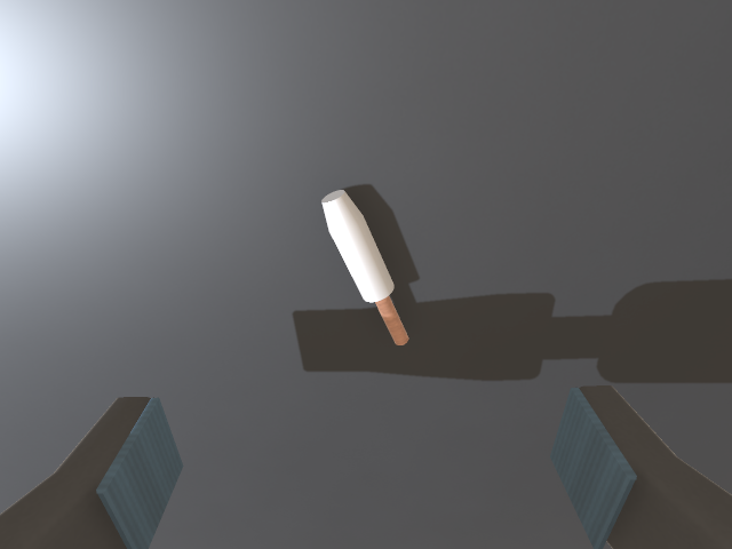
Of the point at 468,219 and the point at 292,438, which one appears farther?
the point at 292,438

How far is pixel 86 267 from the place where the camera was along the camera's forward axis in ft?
0.329

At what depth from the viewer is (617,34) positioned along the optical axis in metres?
0.078

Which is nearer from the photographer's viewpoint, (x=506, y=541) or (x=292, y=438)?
(x=292, y=438)

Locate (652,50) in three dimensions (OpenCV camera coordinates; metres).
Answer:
(0.056, -0.044, 0.079)

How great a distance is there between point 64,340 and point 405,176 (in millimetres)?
103

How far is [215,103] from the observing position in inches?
3.22

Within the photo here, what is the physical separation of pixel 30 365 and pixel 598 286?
16.0 cm

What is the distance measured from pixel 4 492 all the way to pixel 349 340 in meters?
0.144

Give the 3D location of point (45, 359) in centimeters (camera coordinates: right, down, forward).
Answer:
(-9.1, 2.4, 11.6)

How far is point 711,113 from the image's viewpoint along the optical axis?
0.282ft

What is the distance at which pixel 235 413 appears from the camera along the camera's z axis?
0.425ft

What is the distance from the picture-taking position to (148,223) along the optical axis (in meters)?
0.095

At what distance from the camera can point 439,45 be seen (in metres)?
0.078

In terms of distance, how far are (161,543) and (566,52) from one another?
8.62 inches

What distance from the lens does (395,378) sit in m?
0.123

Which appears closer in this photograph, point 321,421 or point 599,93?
point 599,93

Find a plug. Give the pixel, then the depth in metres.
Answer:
(363,259), 0.092 metres
